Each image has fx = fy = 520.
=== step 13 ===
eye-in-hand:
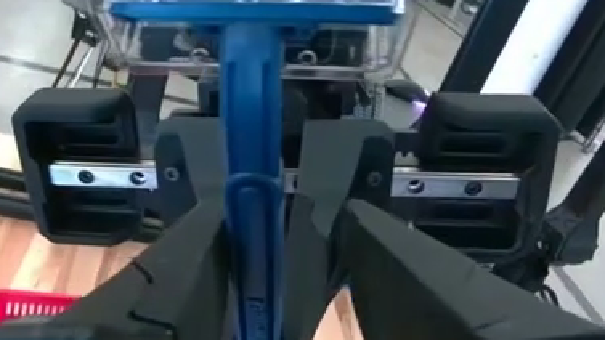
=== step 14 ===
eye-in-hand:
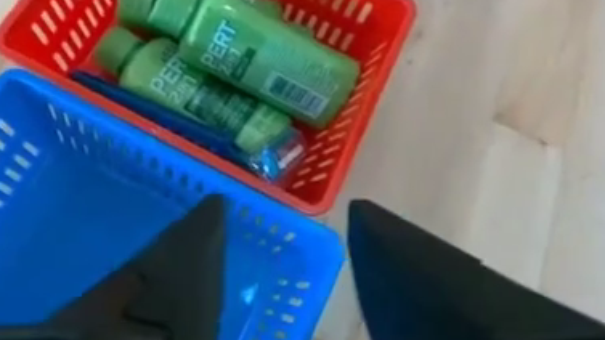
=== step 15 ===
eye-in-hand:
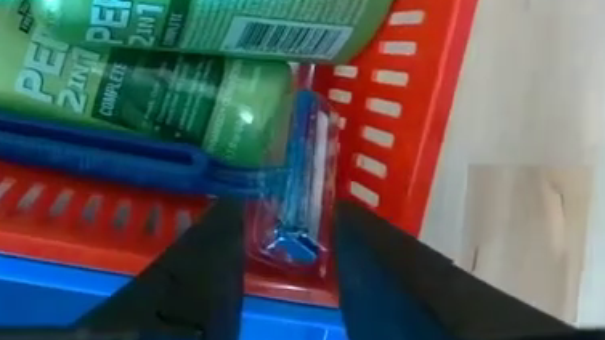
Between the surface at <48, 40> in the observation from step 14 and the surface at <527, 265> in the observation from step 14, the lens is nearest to the surface at <48, 40> in the observation from step 14.
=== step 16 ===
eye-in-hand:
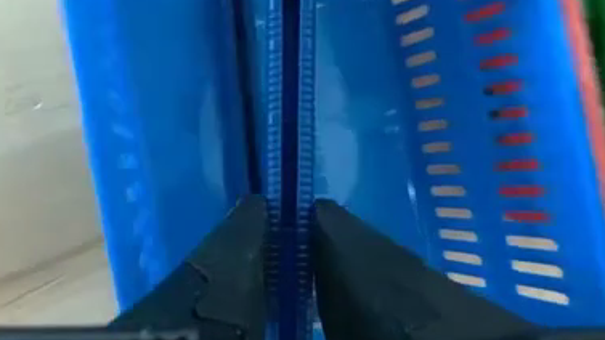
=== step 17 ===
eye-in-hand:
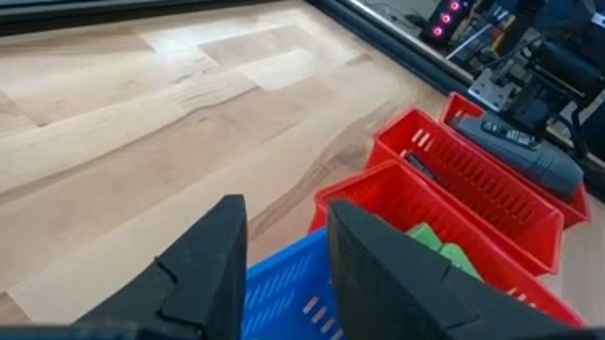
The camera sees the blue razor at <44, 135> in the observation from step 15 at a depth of 0.116 m.
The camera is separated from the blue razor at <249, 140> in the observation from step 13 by 0.085 m.
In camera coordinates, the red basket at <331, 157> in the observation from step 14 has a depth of 0.227 m.
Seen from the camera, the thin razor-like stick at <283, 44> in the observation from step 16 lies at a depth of 0.093 m.
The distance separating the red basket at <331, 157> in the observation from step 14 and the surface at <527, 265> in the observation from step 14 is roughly 0.132 m.
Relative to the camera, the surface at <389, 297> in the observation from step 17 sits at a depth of 0.077 m.
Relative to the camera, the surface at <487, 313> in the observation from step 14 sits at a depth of 0.065 m.
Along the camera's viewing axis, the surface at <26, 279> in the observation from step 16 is 0.142 m out.
